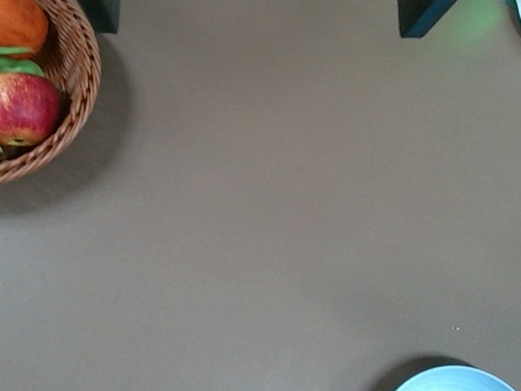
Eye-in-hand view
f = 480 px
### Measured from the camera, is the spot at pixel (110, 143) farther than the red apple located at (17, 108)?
Yes

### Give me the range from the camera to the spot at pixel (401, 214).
551 mm

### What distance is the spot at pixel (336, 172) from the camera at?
548 mm

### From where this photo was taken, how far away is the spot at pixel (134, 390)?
446 mm

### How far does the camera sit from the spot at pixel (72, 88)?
480 mm

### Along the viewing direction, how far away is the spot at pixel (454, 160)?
584 mm

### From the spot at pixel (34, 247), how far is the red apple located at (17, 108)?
140 mm

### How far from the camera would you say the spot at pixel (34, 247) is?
458 mm

